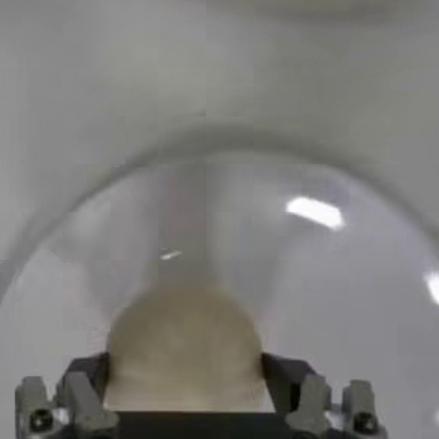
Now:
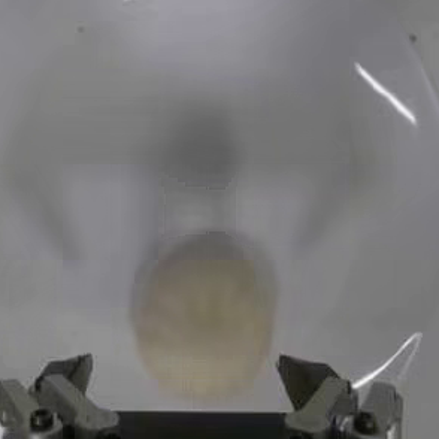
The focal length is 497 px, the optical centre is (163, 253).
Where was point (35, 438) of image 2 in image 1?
on the gripper
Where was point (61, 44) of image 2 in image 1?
[116, 260]
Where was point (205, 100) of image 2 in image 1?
[251, 305]
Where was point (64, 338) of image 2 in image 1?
out of view
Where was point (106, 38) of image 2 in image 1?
[157, 252]
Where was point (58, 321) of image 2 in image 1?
out of view
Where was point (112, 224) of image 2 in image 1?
hidden
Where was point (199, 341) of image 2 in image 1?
out of view
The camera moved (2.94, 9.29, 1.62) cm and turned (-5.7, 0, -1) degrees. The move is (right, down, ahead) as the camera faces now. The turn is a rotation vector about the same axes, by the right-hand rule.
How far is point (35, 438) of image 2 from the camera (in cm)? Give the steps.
Same point in image 1: it moves with the camera, so can't triangulate
Depth by eye: about 14.0 cm
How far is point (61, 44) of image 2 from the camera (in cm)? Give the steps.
Same point in image 1: (116, 260)
Lens distortion: small
With the camera's turn undone = (116, 260) rotated by (5.7, 0, 1) degrees = (116, 210)
Parallax in y = 210 - 44 = 166 px
Pixels from centre = 210 - 253 = -43 px
Depth = (focal length * move down - pixels from centre * move ahead) / parallax = (497 * 9.29 - (-43) * 1.62) / 166 = (4617.13 - (-69.66)) / 166 = 4686.79 / 166 = 28.2 cm
